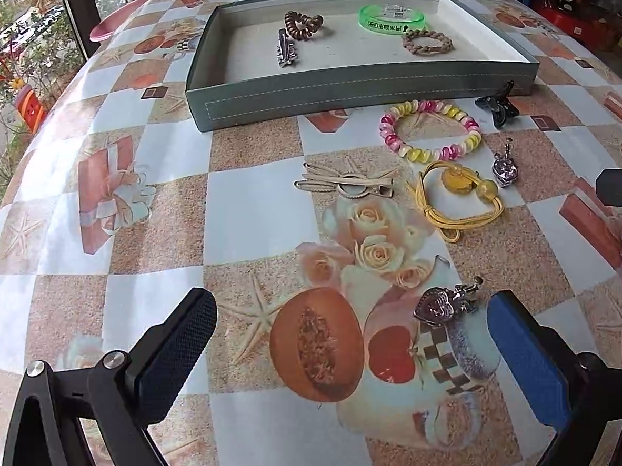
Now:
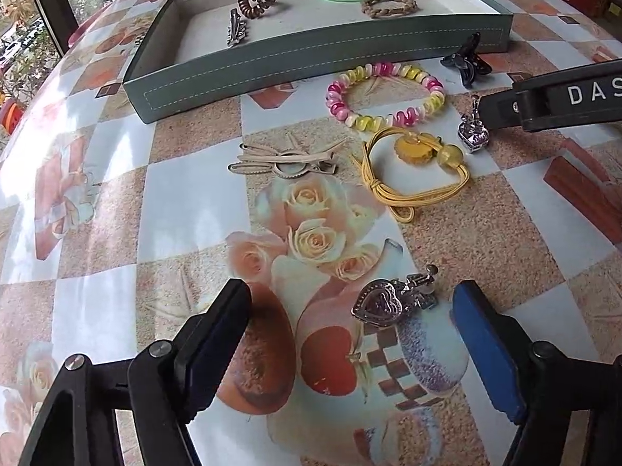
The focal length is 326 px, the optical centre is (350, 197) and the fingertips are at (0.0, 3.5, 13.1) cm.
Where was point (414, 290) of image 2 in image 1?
[462, 297]
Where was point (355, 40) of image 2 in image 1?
[403, 78]
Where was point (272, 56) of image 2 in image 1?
[330, 84]
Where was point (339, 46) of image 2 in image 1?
[389, 81]
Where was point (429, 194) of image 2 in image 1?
[471, 220]
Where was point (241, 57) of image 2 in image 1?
[301, 82]
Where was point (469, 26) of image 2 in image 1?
[501, 72]
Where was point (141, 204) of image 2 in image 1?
[204, 210]
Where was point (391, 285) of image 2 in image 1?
[444, 293]
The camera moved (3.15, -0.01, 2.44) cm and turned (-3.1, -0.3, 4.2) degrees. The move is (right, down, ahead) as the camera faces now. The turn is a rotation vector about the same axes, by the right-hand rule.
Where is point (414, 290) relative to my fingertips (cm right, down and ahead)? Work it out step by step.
Same point in image 1: (462, 297)
Lens distortion: too large to triangulate
Depth ≈ 11.8 cm
Right of the camera ≈ 2.4 cm
Down from the camera ≈ 3.5 cm
From the fingertips = (right, down, depth) - fingertips = (2.4, 3.5, 11.8) - (0.0, 3.5, 13.1) = (2.4, 0.0, -1.3) cm
Would the fingertips close on that exact spot? maybe
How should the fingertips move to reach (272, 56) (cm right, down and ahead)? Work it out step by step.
Same point in image 1: (330, 84)
Lens distortion: too large to triangulate
Depth ≈ 18.5 cm
Right of the camera ≈ -4.9 cm
Down from the camera ≈ -8.8 cm
From the fingertips = (right, down, depth) - fingertips = (-4.9, -8.8, 18.5) - (0.0, 3.5, 13.1) = (-4.9, -12.3, 5.4) cm
Would the fingertips close on that exact spot? no
